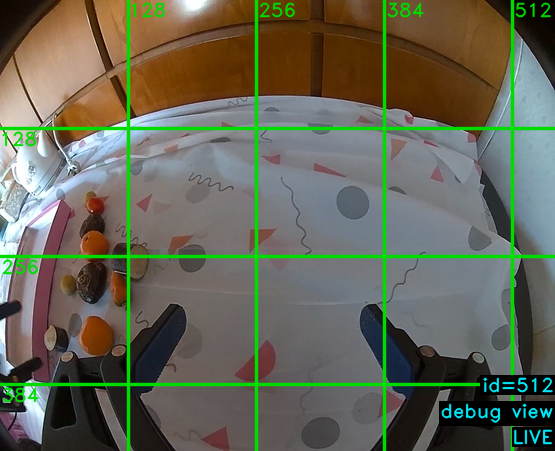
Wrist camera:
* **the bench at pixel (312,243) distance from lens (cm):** 19.2
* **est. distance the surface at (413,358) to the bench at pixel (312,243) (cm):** 14.2
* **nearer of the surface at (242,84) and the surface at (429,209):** surface at (429,209)
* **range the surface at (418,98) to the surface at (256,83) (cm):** 28.8
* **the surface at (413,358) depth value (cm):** 5.8
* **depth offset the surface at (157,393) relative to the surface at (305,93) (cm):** -16.5
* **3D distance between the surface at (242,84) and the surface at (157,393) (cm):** 43.2
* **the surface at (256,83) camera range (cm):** 28.5
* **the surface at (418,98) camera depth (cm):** 24.5
